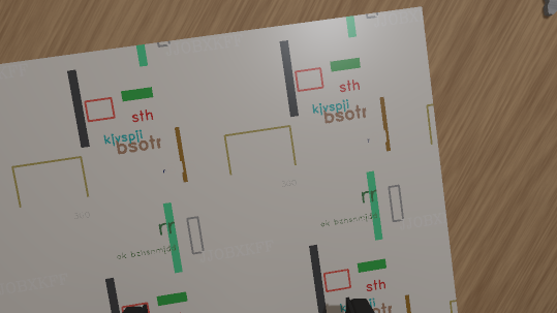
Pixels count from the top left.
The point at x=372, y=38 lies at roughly 151 mm from the camera.
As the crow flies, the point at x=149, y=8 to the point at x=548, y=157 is 171 mm.
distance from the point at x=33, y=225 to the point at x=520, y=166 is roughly 196 mm
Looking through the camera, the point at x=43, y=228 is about 143 mm away.
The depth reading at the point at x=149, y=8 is 144 mm.
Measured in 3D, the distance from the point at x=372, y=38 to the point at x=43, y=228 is 148 mm.
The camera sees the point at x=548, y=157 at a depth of 160 mm.
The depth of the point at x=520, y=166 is 159 mm.
